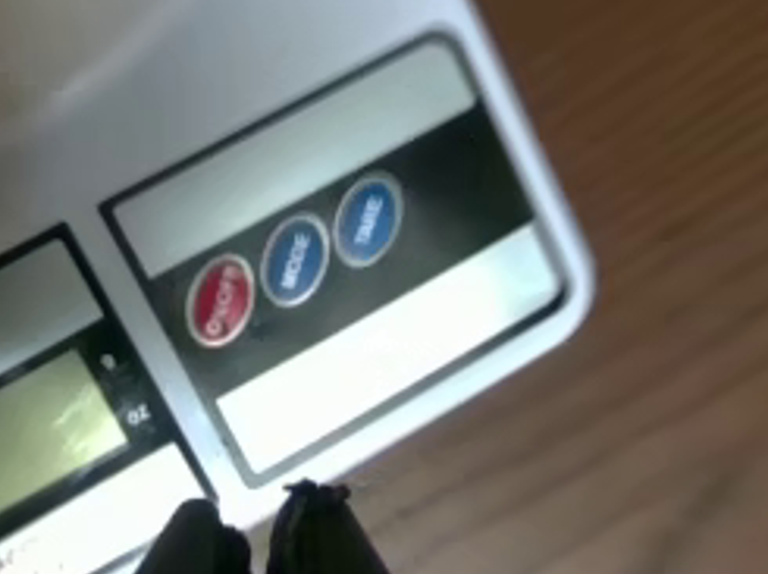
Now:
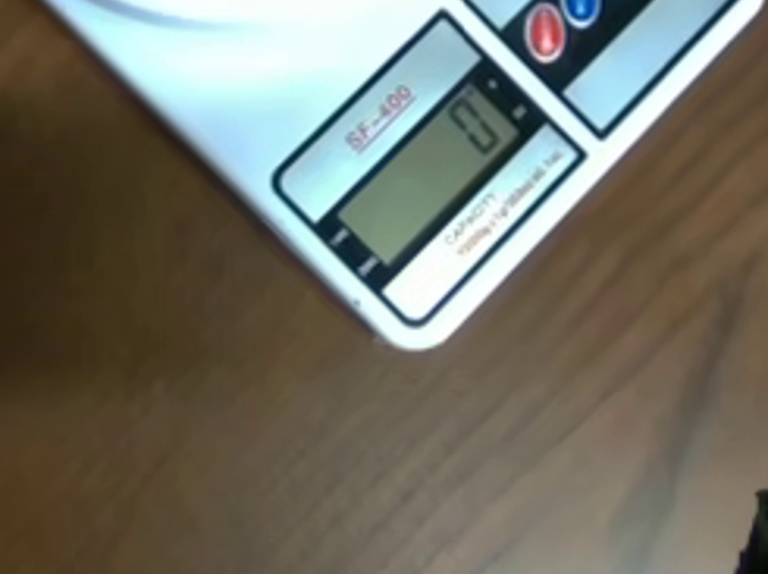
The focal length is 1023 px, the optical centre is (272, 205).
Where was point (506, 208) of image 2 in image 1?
[65, 559]
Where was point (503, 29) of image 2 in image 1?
[154, 280]
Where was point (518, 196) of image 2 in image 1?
[91, 544]
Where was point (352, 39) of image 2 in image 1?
out of view
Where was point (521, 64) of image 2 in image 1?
[166, 341]
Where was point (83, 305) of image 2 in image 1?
out of view
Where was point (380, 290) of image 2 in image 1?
out of view
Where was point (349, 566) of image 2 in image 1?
out of view
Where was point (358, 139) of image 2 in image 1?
out of view
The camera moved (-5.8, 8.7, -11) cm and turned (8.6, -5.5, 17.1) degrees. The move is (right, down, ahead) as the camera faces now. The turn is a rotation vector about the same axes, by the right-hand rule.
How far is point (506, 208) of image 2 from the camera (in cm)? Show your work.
In image 1: (65, 559)
Lens distortion: small
With the camera's turn undone = (65, 559) rotated by (-8.6, 5.5, -17.1) degrees = (296, 770)
Disparity in y = 770 − 208 = 562 px
Pixels from centre = 770 − 205 = 565 px
Depth = (focal length × move down − pixels from centre × move ahead) / disparity = (1023 × 8.7 − 565 × (-11)) / 562 = (8900.1 − (-6215)) / 562 = 15115.1 / 562 = 26.9 cm
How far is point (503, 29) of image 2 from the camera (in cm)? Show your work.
In image 1: (154, 280)
Lens distortion: small
With the camera's turn undone = (154, 280) rotated by (-8.6, 5.5, -17.1) degrees = (301, 452)
Disparity in y = 452 − 29 = 423 px
Pixels from centre = 452 − 205 = 247 px
Depth = (focal length × move down − pixels from centre × move ahead) / disparity = (1023 × 8.7 − 247 × (-11)) / 423 = (8900.1 − (-2717)) / 423 = 11617.1 / 423 = 27.5 cm
